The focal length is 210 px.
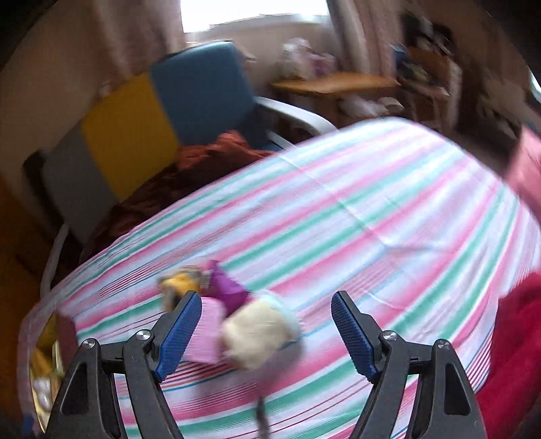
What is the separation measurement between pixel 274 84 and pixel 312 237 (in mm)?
1036

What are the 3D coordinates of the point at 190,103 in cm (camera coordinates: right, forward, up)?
(-30.8, 68.9, 54.2)

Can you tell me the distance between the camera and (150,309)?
0.837 feet

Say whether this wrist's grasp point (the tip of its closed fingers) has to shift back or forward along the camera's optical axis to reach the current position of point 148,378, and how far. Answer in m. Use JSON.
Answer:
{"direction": "back", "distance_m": 0.081}

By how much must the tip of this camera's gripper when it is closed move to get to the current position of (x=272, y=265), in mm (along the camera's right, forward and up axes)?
(7, 130, -1)

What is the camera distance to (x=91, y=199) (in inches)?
28.42

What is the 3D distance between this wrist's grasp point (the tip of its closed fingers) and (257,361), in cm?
7.9

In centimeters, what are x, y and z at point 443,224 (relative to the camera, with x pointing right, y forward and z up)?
(25.7, 21.9, 1.7)

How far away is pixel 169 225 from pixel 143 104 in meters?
0.67

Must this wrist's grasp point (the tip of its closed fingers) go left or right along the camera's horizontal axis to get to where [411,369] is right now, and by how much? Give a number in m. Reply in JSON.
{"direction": "right", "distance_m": 0.057}

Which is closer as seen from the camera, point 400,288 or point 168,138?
point 400,288

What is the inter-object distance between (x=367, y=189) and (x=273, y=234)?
6.62 inches

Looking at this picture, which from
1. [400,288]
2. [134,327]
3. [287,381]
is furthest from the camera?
[134,327]

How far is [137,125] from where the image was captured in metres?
0.65

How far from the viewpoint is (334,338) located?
182 millimetres

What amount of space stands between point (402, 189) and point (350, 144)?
0.547 ft

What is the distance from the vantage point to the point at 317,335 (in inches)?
7.48

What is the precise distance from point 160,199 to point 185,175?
16.0 centimetres

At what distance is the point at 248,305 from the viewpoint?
0.19 m

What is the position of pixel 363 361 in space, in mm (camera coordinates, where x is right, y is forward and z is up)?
(40, 66, -51)

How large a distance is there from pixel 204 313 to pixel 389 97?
4.049 feet

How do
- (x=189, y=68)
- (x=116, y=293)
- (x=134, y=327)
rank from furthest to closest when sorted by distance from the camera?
(x=189, y=68) > (x=116, y=293) > (x=134, y=327)

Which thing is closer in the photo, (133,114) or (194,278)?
(194,278)

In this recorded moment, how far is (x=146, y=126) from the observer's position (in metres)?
0.67

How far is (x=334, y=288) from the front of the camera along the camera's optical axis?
21.8 centimetres

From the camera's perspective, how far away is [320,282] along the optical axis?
0.23 metres
